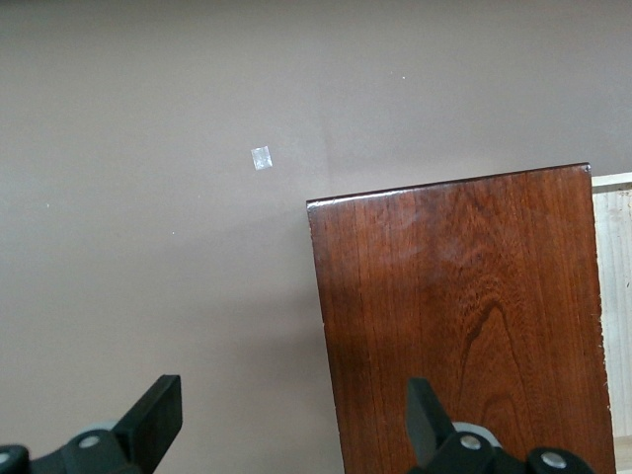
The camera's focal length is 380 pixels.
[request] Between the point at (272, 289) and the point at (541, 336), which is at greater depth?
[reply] The point at (272, 289)
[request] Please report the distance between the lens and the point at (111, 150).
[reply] 21.2 in
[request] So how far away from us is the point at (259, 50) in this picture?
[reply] 20.9 in
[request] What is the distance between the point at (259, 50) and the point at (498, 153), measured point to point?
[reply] 14.5 in
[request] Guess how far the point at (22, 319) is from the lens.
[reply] 21.9 in
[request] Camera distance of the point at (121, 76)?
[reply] 20.9 in
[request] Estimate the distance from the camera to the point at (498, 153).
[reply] 21.4 in
